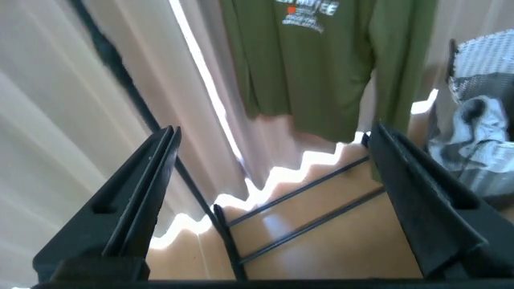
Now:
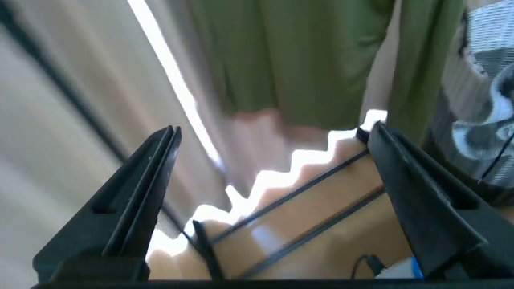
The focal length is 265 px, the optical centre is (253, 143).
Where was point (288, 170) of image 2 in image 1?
[298, 168]
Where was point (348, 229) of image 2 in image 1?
[345, 222]
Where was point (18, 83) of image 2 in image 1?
[99, 94]
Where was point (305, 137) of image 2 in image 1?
[315, 141]
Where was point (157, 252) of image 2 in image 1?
[184, 231]
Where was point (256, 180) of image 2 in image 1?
[270, 174]
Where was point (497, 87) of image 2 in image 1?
[460, 116]
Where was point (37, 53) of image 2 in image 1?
[129, 84]
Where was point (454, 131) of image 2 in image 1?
[431, 147]
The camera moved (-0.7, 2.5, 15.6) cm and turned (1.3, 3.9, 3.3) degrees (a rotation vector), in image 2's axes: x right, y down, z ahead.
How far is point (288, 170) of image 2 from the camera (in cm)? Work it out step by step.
In image 1: (298, 168)
Lens distortion: small
Corrected for the turn = (298, 168) rotated by (-1.3, -3.9, -3.3) degrees = (281, 172)
Parallax in x = 281 - 288 = -7 px, too small to triangulate
Estimated depth: about 99.2 cm
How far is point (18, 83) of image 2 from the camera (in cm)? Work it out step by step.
In image 1: (99, 94)
Lens distortion: small
Corrected for the turn = (99, 94) rotated by (-1.3, -3.9, -3.3) degrees = (72, 108)
Parallax in x = 72 - 18 = 54 px
Pixels from centre = 72 - 253 = -181 px
Depth = (focal length * move right - pixels from centre * move ahead) / parallax = (265 * (-0.7) - (-181) * 15.6) / 54 = (-185.5 - (-2823.6)) / 54 = 2638.1 / 54 = 48.9 cm
